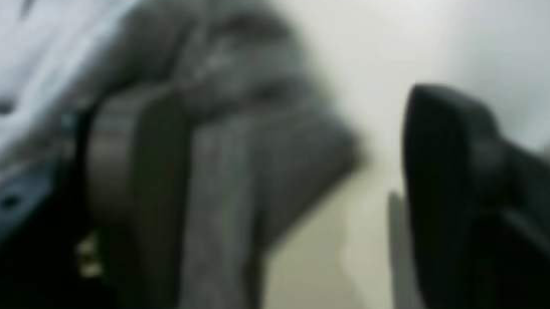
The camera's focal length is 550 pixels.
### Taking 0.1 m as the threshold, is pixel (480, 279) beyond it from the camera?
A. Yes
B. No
B.

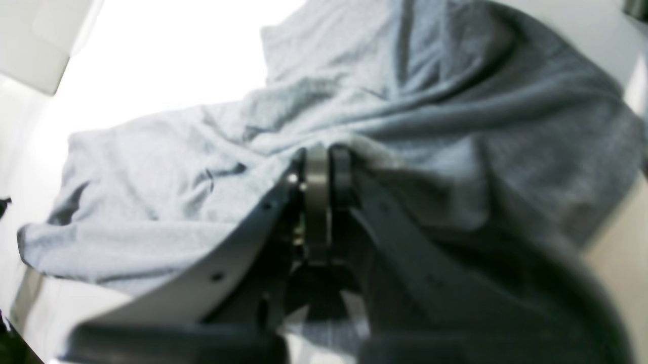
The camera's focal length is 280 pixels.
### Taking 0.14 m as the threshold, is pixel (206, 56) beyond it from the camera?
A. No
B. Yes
B.

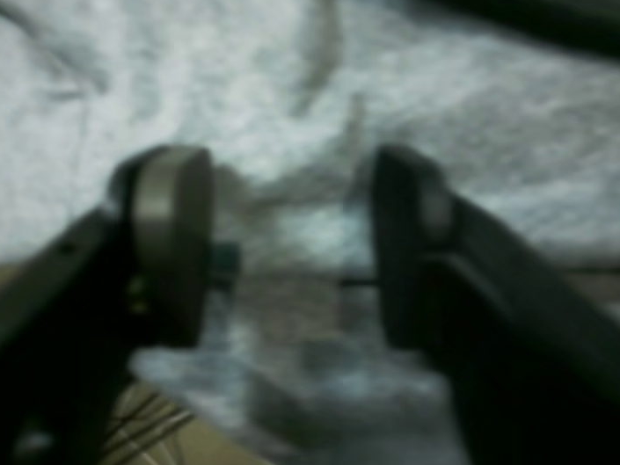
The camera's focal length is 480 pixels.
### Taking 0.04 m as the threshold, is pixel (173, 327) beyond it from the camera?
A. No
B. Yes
B.

